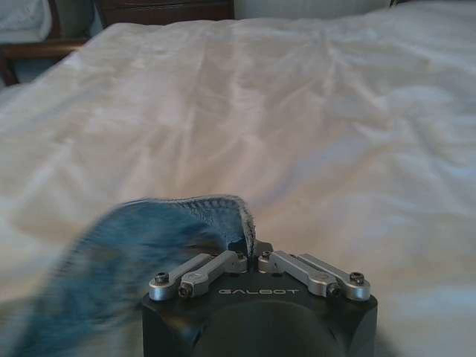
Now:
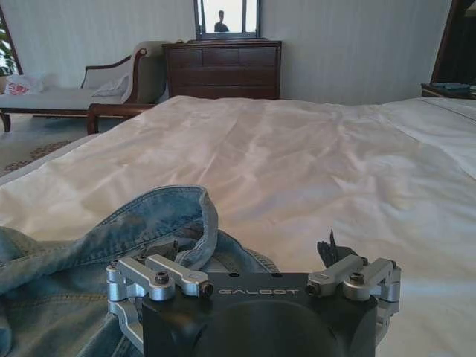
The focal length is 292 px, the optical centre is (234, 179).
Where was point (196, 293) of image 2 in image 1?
moved
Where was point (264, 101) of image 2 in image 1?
[228, 22]
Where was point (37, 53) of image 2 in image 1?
out of view
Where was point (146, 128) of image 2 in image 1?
[86, 76]
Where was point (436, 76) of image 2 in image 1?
out of view
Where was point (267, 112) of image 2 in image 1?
[237, 38]
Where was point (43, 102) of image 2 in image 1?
out of view
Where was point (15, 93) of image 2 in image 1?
out of view
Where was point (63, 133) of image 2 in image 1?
out of view
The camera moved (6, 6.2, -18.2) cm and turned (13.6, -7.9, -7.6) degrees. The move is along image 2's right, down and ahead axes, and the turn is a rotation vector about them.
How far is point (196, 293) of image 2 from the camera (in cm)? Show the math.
Same point in image 1: it moved, so can't triangulate
Estimated depth ~ 11.7 cm
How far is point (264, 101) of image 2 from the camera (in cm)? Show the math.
Same point in image 1: (228, 22)
Lens distortion: small
With the camera's turn undone = (228, 22) rotated by (-13.6, 7.9, 7.6) degrees = (282, 104)
Shift in x = 282 - 264 = 18 px
Pixels from centre = 282 - 234 = 48 px
Depth = (focal length * move right - pixels from centre * move ahead) / shift = (292 * 6 - 48 * (-18.2)) / 18 = (1752 - (-873.6)) / 18 = 2625.6 / 18 = 145.9 cm
